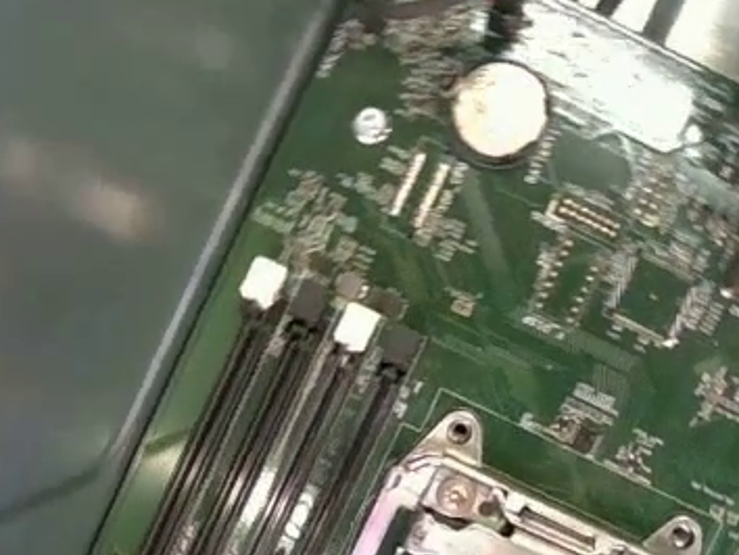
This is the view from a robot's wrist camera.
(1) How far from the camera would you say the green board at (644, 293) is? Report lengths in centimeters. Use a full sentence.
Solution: Relative to the camera, the green board at (644, 293) sits at a depth of 18.2 centimeters.
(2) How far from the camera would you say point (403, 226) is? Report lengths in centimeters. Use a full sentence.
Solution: Relative to the camera, point (403, 226) sits at a depth of 18.8 centimeters.
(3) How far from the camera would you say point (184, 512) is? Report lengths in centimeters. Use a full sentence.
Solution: Relative to the camera, point (184, 512) sits at a depth of 18.8 centimeters.
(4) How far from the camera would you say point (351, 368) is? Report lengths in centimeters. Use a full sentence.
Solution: Relative to the camera, point (351, 368) sits at a depth of 18.2 centimeters.
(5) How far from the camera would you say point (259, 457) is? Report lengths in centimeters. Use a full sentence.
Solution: Relative to the camera, point (259, 457) sits at a depth of 18.6 centimeters.
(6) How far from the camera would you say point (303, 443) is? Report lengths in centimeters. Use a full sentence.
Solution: Relative to the camera, point (303, 443) sits at a depth of 18.5 centimeters.
